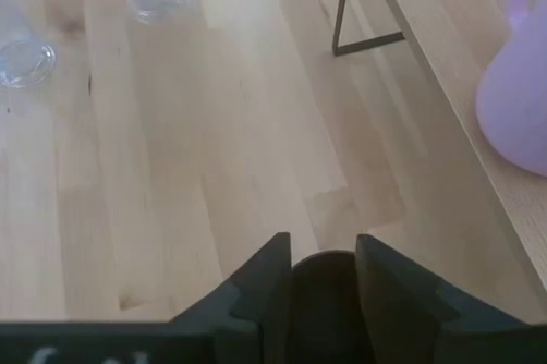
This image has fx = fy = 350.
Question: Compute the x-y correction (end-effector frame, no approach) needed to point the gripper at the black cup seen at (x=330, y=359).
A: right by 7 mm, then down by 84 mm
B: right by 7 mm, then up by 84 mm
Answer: A

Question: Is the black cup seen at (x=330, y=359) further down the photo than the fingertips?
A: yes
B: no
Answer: A

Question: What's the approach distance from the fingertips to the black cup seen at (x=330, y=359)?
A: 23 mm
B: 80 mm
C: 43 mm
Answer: C

